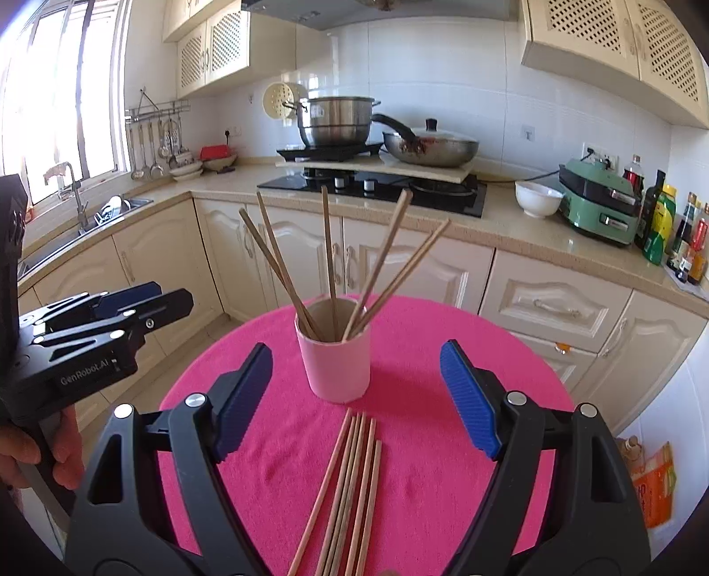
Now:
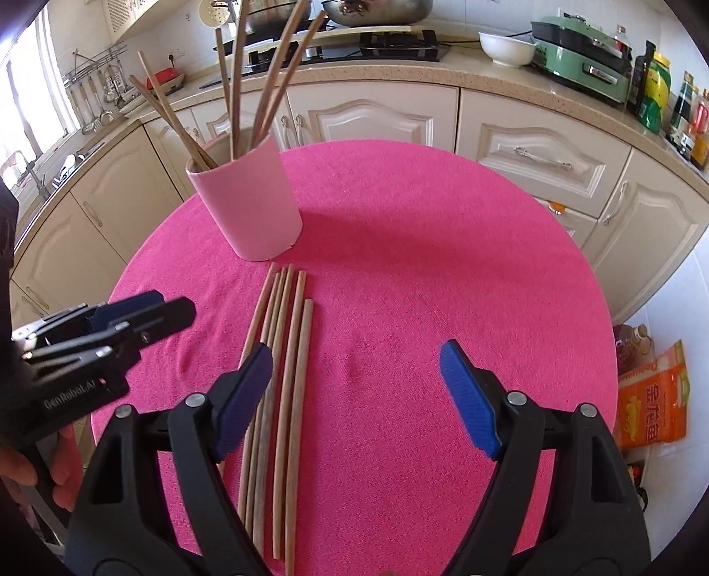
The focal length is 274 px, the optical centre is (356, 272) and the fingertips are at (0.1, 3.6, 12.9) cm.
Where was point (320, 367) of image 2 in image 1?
[386, 488]
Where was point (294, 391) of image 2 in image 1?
[368, 502]
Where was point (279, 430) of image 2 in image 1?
[356, 526]
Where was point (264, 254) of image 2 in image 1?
[340, 398]
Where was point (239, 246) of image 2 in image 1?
[319, 386]
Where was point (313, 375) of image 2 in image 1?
[381, 492]
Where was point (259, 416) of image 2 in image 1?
[340, 516]
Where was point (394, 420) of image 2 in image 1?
[436, 522]
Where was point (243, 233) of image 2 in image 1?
[323, 376]
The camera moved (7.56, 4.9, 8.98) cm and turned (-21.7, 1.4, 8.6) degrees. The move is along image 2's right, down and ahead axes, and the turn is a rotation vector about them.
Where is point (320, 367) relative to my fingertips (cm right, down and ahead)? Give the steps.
Match in image 1: (386, 488)
Lens distortion: too large to triangulate
Depth by eye ≈ 18.6 cm
Right of the camera ≈ -2.6 cm
Down from the camera ≈ 6.8 cm
Offset = (right, down, depth) − fingertips = (-2.6, 6.8, 18.6) − (0.1, 3.6, 12.9) = (-2.7, 3.2, 5.7) cm
Between the fingers? no
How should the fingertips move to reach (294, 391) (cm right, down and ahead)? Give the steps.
Match in image 1: (368, 502)
Lens distortion: too large to triangulate
Depth by eye ≈ 17.2 cm
Right of the camera ≈ -4.2 cm
Down from the camera ≈ 8.1 cm
Offset = (right, down, depth) − fingertips = (-4.2, 8.1, 17.2) − (0.1, 3.6, 12.9) = (-4.3, 4.5, 4.3) cm
Between the fingers? no
